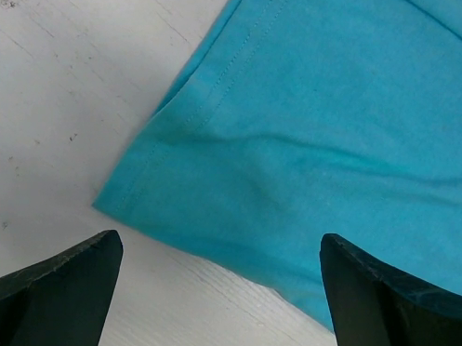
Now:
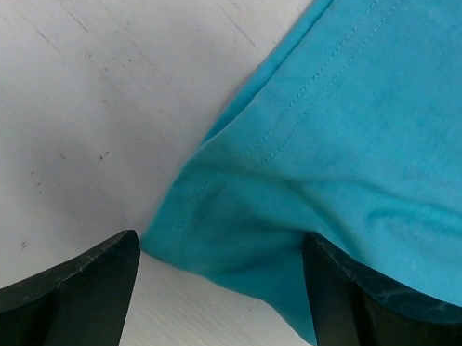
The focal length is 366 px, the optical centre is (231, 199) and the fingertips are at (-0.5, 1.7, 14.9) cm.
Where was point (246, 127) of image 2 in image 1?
[186, 100]
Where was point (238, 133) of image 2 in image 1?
[179, 105]
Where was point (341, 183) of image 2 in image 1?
[261, 139]
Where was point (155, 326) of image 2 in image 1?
[127, 285]
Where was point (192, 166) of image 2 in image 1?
[143, 135]
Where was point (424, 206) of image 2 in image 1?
[326, 151]
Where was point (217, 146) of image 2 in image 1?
[164, 117]
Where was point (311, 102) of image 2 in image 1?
[233, 79]
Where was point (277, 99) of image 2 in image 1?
[207, 79]
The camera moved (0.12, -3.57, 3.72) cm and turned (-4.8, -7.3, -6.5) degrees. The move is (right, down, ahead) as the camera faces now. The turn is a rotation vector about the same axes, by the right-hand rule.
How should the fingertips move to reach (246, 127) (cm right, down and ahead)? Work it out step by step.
In image 1: (186, 100)
Lens distortion: small
Without the rotation = (186, 100) rotated by (4.8, 7.3, 6.5) degrees = (246, 65)
Shift in y = 65 - 127 = -62 px
Pixels from centre = 65 - 199 = -134 px
Depth = (focal length * move down - pixels from centre * move ahead) / shift = (366 * (-3.57) - (-134) * 3.72) / (-62) = (-1306.62 - (-498.48)) / (-62) = -808.14 / (-62) = 13.0 cm
Right of the camera = (x - centre x) * depth / focal length = (246 - 231) * 13.0 / 366 = 0.5 cm
Down from the camera = (y - centre y) * depth / focal length = (127 - 199) * 13.0 / 366 = -2.6 cm
From the fingertips = (right, down, depth) - fingertips = (0.5, -2.6, 13.0) - (-0.5, 1.7, 14.9) = (1.0, -4.3, -1.9) cm
Is that point where the fingertips would close? no
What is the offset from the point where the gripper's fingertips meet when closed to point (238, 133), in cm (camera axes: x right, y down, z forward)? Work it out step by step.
In image 1: (179, 105)
Lens distortion: small
Without the rotation = (179, 105) rotated by (4.8, 7.3, 6.5) degrees = (238, 70)
Shift in y = 70 - 133 = -63 px
Pixels from centre = 70 - 199 = -129 px
Depth = (focal length * move down - pixels from centre * move ahead) / shift = (366 * (-3.57) - (-129) * 3.72) / (-63) = (-1306.62 - (-479.88)) / (-63) = -826.74 / (-63) = 13.1 cm
Right of the camera = (x - centre x) * depth / focal length = (238 - 231) * 13.1 / 366 = 0.3 cm
Down from the camera = (y - centre y) * depth / focal length = (133 - 199) * 13.1 / 366 = -2.4 cm
From the fingertips = (right, down, depth) - fingertips = (0.3, -2.4, 13.1) - (-0.5, 1.7, 14.9) = (0.8, -4.1, -1.8) cm
Is that point where the fingertips would close? no
